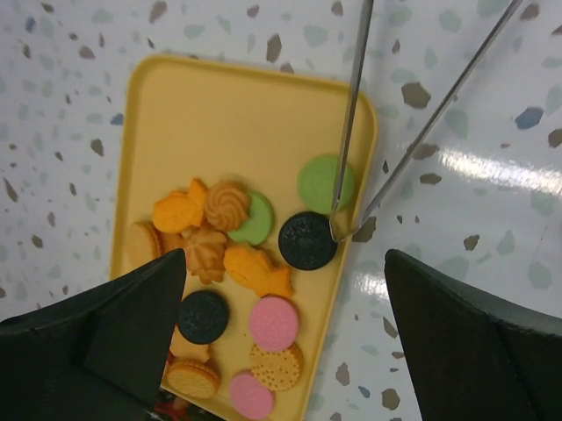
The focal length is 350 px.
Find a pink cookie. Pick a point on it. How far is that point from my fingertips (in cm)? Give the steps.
Where the fingertips would meet: pixel (284, 257), depth ~ 14.9 cm
Pink cookie: pixel (274, 319), depth ~ 28.4 cm
Forward = object depth - fingertip depth = 28.4 - 14.9 = 13.5 cm
Right of the fingertips ~ -1.0 cm
Down from the fingertips ~ 6.7 cm
Straight-line distance = sqrt(forward**2 + right**2 + down**2) = sqrt(13.5**2 + (-1.0)**2 + 6.7**2) = 15.1 cm
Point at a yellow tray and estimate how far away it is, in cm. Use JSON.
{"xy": [212, 122], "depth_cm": 28.9}
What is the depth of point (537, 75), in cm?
21.2
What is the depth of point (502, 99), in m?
0.220
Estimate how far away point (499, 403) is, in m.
0.071
